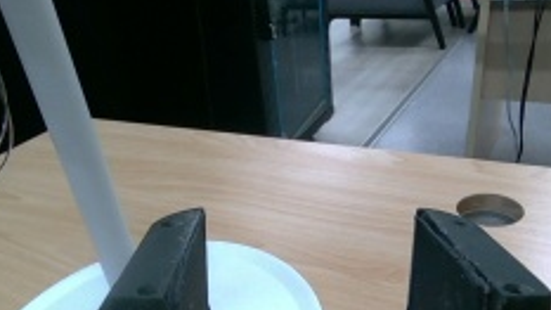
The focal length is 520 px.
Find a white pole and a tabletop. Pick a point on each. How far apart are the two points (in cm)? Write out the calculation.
White pole: pixel (57, 117), depth ~ 21.7 cm
Tabletop: pixel (490, 207), depth ~ 41.2 cm
Gap across the image ~ 26.5 cm
Depth gap = 41.2 - 21.7 = 19.5 cm
Total distance = sqrt(gap across the image**2 + depth gap**2) = sqrt(26.5**2 + 19.5**2) = 32.9 cm
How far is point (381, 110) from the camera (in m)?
2.364
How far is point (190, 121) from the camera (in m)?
1.569
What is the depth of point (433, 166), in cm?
47.4
